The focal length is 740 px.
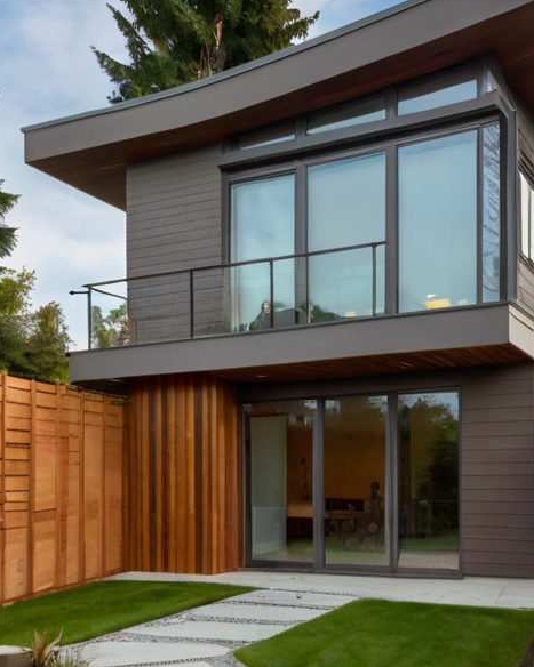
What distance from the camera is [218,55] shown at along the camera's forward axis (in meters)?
20.2

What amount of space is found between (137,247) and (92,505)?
4.03 m

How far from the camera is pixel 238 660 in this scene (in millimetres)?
5466

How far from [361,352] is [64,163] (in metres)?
6.01

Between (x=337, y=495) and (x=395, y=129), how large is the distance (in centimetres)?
473

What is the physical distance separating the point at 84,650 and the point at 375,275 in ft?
17.8

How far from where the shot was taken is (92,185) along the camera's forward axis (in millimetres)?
12949

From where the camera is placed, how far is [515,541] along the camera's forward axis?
8.75 metres

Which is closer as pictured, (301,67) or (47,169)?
(301,67)

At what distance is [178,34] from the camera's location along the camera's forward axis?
790 inches

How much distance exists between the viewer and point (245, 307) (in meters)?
10.0

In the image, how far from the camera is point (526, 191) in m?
9.81

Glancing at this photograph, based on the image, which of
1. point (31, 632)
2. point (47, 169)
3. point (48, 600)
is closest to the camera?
point (31, 632)

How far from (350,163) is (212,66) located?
38.3 ft

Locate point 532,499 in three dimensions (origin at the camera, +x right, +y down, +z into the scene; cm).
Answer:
(326, 204, 875)

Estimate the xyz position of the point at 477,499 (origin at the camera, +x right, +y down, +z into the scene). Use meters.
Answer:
(2.65, 2.09, 9.00)

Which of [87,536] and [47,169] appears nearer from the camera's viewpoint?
[87,536]

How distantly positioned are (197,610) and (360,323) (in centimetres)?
373

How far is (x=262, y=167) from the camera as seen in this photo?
419 inches

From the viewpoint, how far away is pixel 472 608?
680 centimetres

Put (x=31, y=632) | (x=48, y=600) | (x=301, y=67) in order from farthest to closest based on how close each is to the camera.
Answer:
(x=301, y=67) → (x=48, y=600) → (x=31, y=632)

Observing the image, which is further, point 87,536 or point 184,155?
point 184,155

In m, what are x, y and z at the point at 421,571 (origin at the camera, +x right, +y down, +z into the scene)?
(1.98, 3.06, 9.16)
